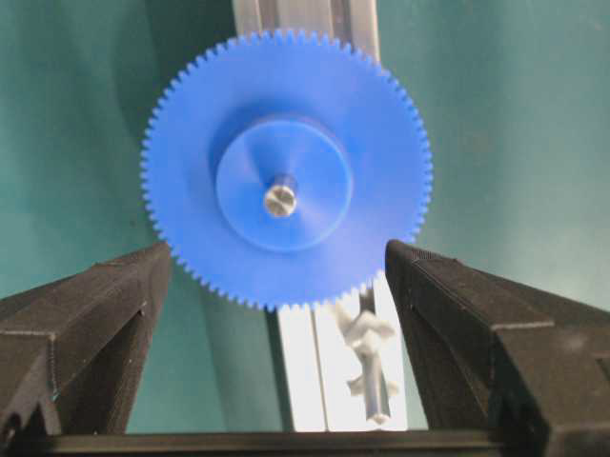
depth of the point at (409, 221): 26.4 cm
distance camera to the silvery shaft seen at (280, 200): 23.5 cm
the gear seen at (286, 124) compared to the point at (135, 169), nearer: the gear seen at (286, 124)
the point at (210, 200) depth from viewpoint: 26.6 cm
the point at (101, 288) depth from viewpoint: 12.3 cm
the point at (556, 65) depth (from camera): 28.9 cm
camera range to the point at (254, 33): 24.2 cm
